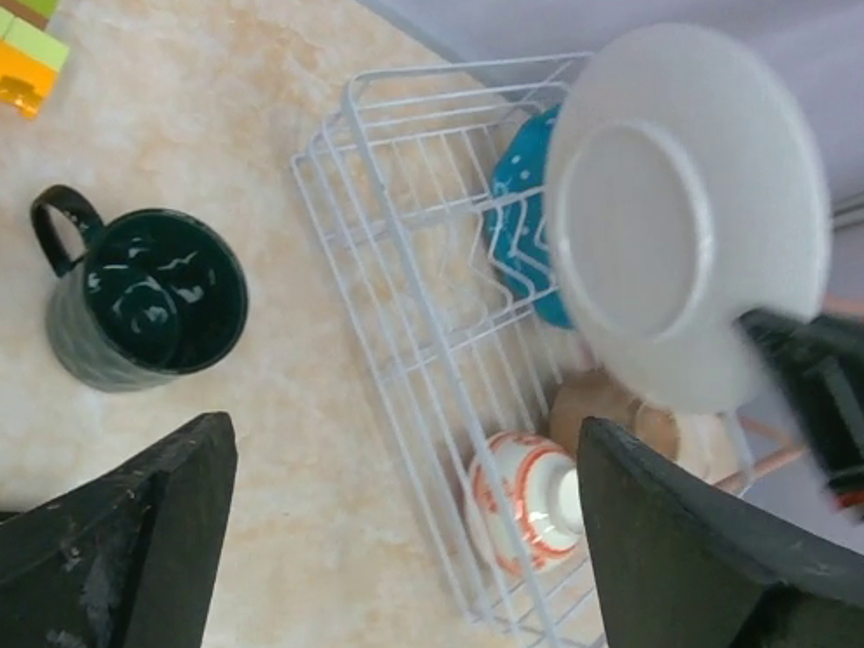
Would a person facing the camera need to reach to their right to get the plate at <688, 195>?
No
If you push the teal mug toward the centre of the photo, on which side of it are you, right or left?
Left
